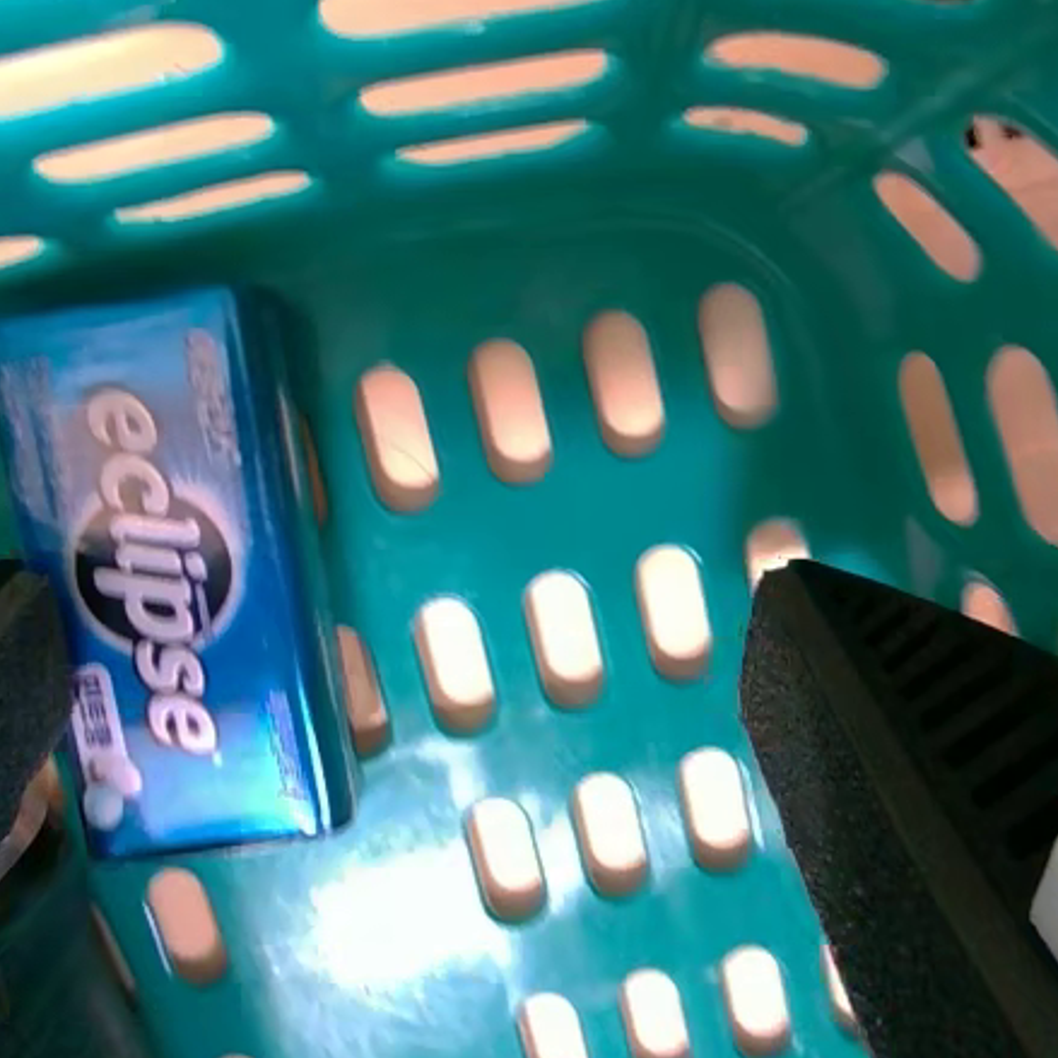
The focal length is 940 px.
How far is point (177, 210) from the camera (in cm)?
11.4
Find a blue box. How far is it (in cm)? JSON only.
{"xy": [148, 418], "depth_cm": 12.5}
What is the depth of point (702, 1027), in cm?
16.4
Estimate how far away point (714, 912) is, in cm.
16.0
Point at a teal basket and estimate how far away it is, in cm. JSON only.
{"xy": [888, 345], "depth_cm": 13.1}
